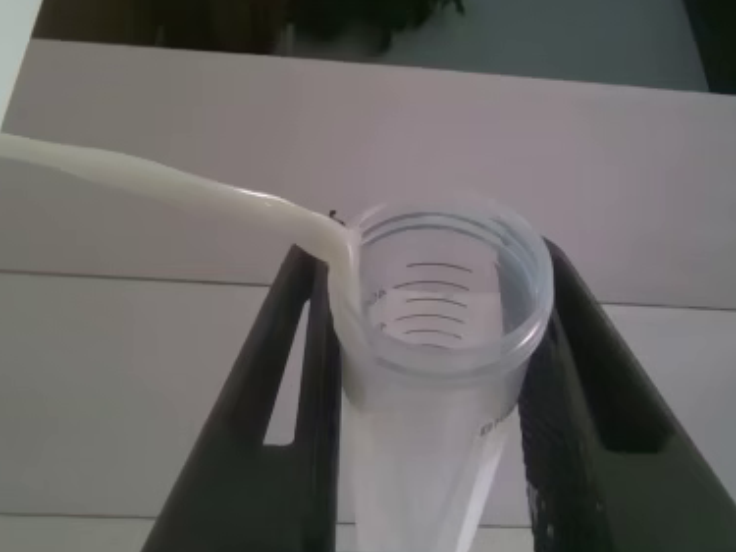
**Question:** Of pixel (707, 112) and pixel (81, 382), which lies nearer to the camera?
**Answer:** Pixel (81, 382).

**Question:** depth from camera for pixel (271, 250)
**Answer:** ~44.3 inches.

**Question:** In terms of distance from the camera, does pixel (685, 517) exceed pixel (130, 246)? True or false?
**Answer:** False.

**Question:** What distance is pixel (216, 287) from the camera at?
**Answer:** ~44.1 inches.

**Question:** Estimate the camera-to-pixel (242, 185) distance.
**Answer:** ~43.5 inches.

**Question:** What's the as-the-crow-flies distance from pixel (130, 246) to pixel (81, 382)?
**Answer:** ~9.6 inches.

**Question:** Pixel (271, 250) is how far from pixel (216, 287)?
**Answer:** ~4.6 inches.

